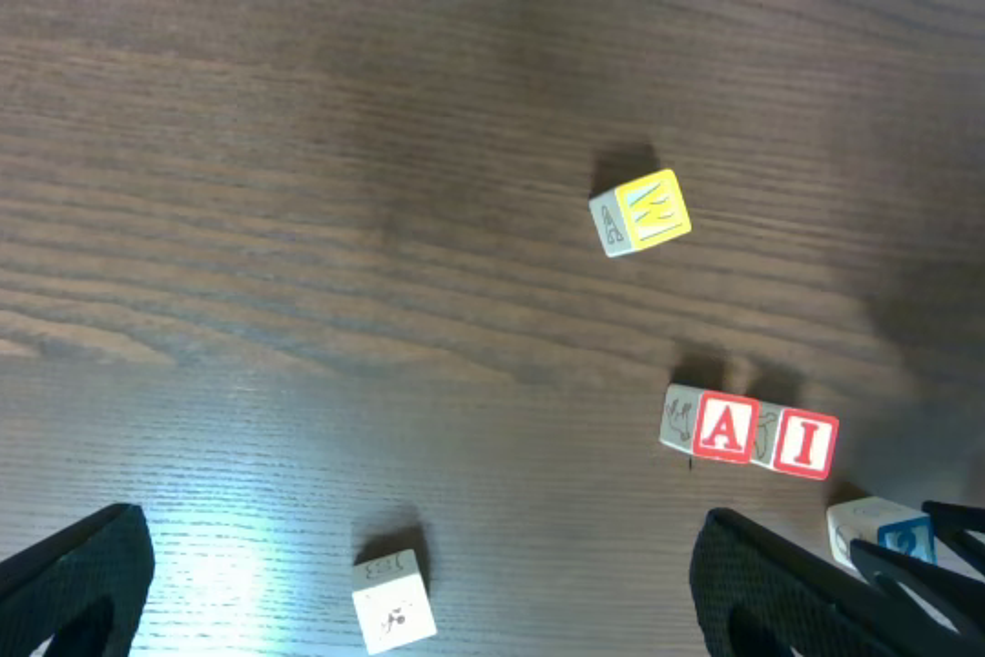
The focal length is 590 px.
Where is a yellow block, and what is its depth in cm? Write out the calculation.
Pixel: (650, 198)
Opposite edges: (642, 177), (664, 241)
Size in the image = √((664 − 642)² + (241 − 177)²) = 68 px
Physical size ≈ 3.0 cm
Distance from the camera = focal length × physical size ÷ size in the image = 590 × 3.0 ÷ 68 = 26.0 cm
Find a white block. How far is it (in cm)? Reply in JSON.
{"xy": [876, 521], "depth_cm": 28.3}
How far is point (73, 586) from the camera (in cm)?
7.6
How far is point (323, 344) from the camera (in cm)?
27.8
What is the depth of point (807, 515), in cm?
30.7
